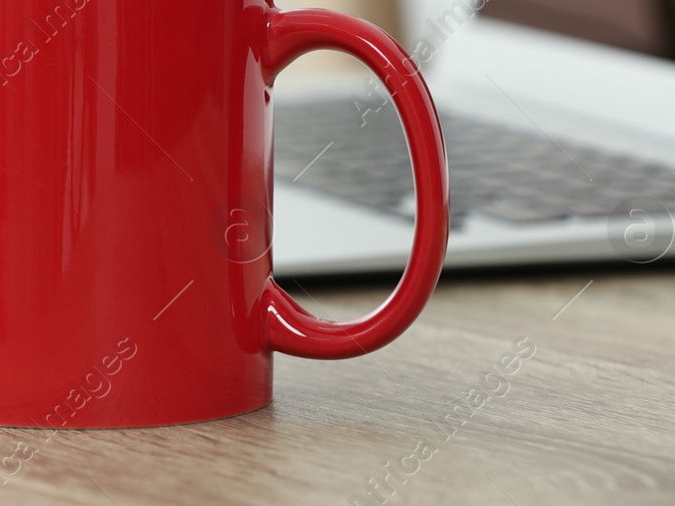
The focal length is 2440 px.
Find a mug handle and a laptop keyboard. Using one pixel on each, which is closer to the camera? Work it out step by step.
Mug handle: at (425, 185), depth ≈ 50.7 cm
Laptop keyboard: at (481, 171), depth ≈ 66.0 cm
Compare the depths: 50.7 < 66.0
Answer: mug handle
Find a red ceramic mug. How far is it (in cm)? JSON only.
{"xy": [103, 177], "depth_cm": 50.6}
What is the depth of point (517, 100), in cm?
74.0
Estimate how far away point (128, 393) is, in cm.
50.8
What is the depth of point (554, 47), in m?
0.734
